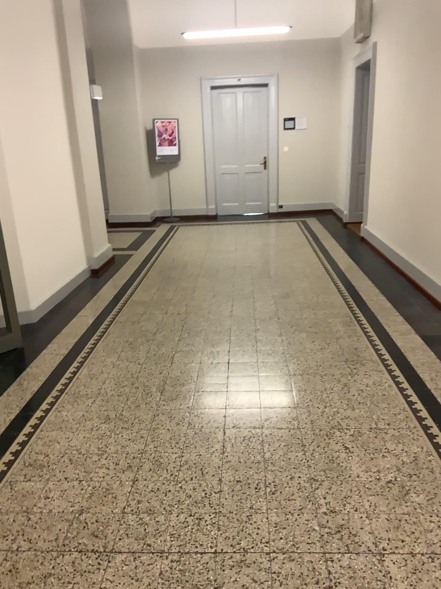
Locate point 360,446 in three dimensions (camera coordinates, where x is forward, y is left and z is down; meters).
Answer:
(2.39, -0.69, 0.78)

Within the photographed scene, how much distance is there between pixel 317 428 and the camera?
2.56m

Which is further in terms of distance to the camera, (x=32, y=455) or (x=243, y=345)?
(x=243, y=345)

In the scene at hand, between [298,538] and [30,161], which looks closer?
[298,538]

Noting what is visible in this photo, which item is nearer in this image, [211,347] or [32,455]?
[32,455]

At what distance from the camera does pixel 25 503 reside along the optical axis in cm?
211

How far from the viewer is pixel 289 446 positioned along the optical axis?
2422 mm

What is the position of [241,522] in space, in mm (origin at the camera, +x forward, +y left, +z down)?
(1951, -87, 937)

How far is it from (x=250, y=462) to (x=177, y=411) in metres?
0.62

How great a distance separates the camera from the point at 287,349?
350 cm

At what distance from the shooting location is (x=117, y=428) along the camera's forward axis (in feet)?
8.67

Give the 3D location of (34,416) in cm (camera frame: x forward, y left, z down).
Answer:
(277, 105, 73)

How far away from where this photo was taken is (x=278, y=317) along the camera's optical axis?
4105mm

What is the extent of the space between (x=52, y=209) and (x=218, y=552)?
3793 millimetres

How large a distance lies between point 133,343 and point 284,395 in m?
1.35

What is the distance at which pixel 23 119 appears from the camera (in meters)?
4.14

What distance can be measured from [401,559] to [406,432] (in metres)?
0.81

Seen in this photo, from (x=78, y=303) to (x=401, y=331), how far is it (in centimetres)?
291

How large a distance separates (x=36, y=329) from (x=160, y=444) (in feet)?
6.77

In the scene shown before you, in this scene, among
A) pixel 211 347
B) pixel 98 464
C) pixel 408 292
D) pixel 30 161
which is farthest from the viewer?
pixel 408 292

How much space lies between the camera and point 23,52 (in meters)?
4.13

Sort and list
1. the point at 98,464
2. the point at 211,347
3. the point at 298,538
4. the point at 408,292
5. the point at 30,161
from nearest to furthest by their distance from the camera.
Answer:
1. the point at 298,538
2. the point at 98,464
3. the point at 211,347
4. the point at 30,161
5. the point at 408,292

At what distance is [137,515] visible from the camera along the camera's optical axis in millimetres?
2014
